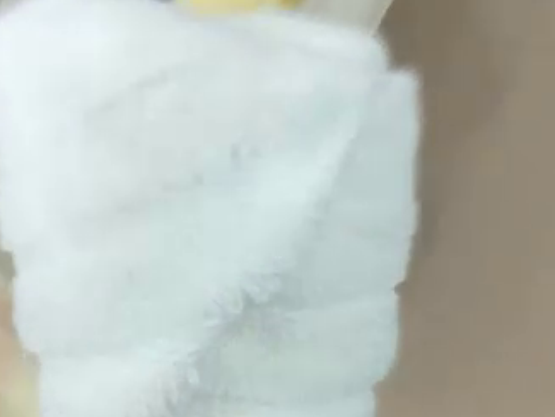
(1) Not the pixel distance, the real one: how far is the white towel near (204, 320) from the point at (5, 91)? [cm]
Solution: 4.8 cm.
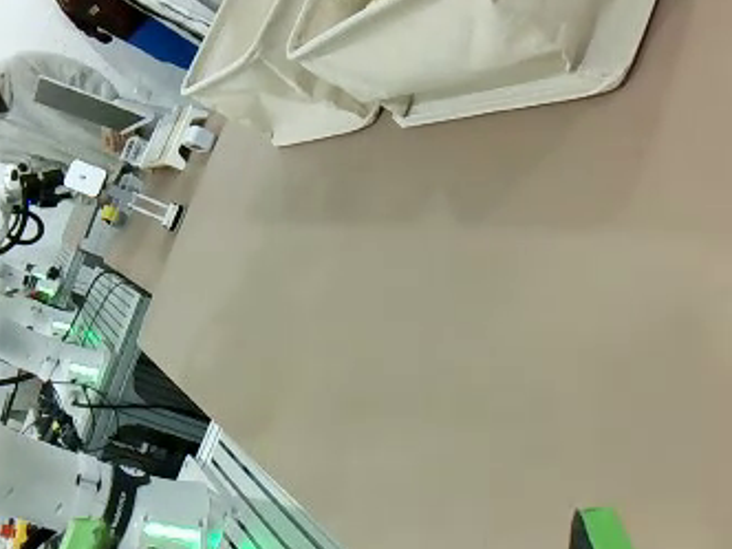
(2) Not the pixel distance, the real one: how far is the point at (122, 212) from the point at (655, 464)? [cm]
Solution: 249.5 cm.
